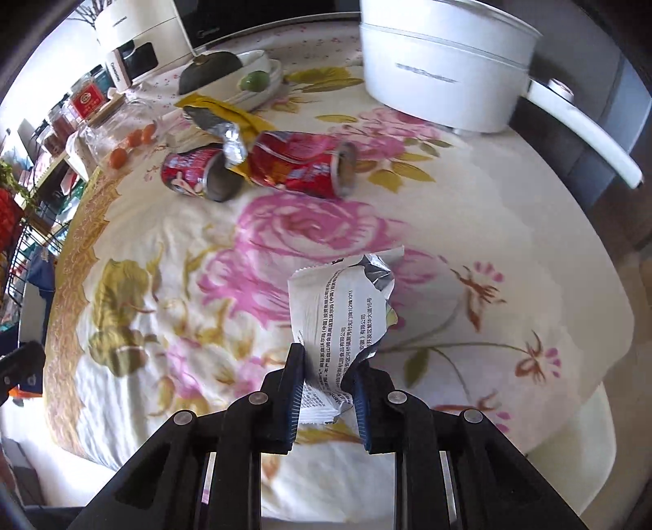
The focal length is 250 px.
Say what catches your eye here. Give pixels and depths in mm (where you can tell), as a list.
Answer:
- flowered tablecloth (285, 228): 191 mm
- white pot (444, 61)
- torn white wrapper (342, 310): 108 mm

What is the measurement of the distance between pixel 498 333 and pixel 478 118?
237 mm

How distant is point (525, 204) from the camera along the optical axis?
182 millimetres

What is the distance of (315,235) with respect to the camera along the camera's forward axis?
0.186m

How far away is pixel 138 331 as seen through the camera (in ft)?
0.568

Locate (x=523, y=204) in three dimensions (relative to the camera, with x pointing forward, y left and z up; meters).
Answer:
(0.182, -0.194, 0.081)

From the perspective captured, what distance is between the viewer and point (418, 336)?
0.147 metres

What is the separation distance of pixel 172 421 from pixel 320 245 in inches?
5.83

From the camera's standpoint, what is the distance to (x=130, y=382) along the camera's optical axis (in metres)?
0.154

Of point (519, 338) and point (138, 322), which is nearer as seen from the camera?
point (519, 338)

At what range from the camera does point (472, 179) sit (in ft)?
0.651

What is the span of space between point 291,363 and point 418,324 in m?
0.089

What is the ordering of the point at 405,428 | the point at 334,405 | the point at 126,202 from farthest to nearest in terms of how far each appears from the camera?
the point at 126,202 > the point at 334,405 > the point at 405,428

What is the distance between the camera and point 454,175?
0.663 feet

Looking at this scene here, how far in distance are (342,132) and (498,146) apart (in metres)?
0.197

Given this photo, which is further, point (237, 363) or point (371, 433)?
point (237, 363)

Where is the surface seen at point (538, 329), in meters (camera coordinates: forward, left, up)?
(0.135, -0.156, -0.032)

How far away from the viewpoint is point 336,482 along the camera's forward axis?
11.4 centimetres
